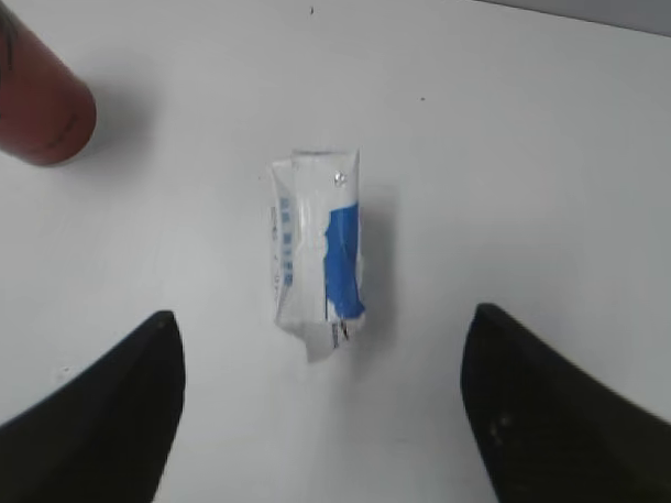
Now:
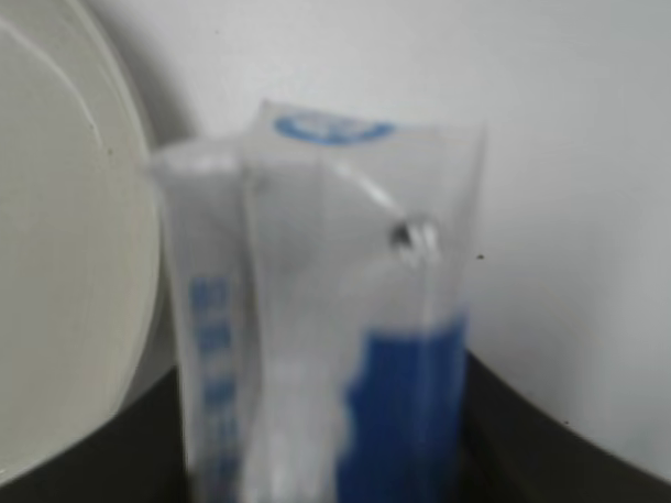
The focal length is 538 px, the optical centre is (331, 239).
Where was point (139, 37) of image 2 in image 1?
out of view
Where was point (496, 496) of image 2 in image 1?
on the gripper
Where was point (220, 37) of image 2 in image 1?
out of view
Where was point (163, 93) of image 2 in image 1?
out of view
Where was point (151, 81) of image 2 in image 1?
out of view
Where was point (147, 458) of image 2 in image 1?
on the gripper
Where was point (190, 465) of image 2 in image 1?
on the gripper
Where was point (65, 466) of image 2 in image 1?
on the gripper
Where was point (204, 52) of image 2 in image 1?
out of view
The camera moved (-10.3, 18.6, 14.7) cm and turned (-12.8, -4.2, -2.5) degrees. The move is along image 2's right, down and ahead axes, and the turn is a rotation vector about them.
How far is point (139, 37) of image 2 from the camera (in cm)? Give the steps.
In image 1: out of view, so can't triangulate
Estimated depth ≈ 16.7 cm
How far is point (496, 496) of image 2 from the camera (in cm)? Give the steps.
In image 1: it moves with the camera, so can't triangulate
Estimated depth ≈ 6.1 cm
